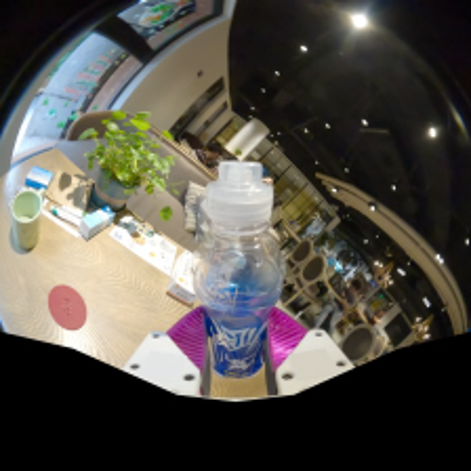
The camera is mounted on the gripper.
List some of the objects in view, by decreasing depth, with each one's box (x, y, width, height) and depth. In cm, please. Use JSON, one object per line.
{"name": "white lamp shade", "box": [225, 118, 44, 42], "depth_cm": 470.5}
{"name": "round chair", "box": [286, 254, 40, 51], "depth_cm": 260.5}
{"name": "round chair", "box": [339, 324, 42, 40], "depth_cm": 138.6}
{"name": "green potted plant", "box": [78, 109, 97, 101], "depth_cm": 38.1}
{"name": "blue and white box", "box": [80, 206, 36, 34], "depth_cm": 33.9}

